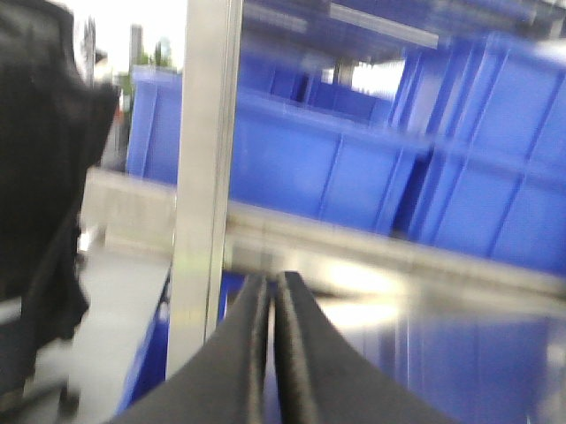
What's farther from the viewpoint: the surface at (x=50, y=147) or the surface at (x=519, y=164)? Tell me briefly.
The surface at (x=50, y=147), I'd say.
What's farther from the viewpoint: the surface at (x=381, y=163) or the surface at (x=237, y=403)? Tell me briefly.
The surface at (x=381, y=163), I'd say.
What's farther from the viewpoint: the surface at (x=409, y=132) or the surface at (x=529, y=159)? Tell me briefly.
The surface at (x=409, y=132), I'd say.
